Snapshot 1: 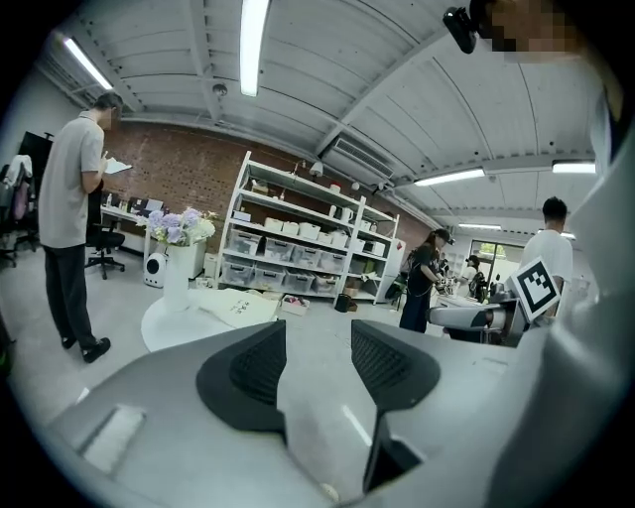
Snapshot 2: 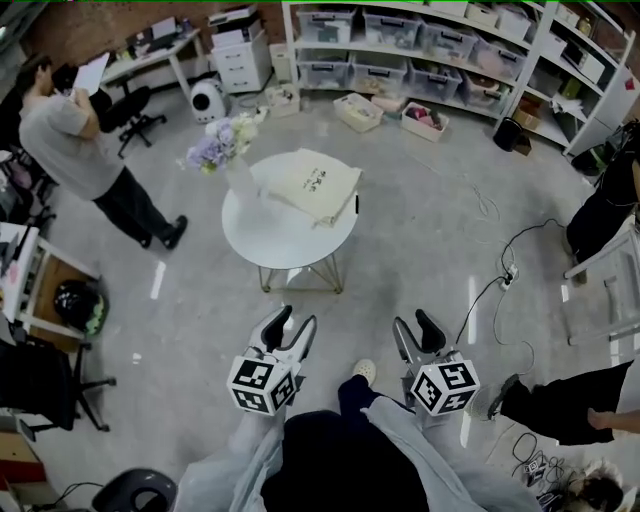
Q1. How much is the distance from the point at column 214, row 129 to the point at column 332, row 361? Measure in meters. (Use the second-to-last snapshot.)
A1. 3.77 metres

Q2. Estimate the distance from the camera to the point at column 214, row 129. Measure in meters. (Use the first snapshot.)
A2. 1.87 metres

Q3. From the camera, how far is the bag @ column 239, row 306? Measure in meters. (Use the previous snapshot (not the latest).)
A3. 0.57 metres

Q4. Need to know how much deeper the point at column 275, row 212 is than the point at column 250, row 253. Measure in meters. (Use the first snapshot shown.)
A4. 0.59 metres

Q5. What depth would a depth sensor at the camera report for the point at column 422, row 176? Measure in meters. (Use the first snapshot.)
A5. 2.38 metres

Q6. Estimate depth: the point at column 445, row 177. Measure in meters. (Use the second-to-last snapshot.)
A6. 1.81 metres

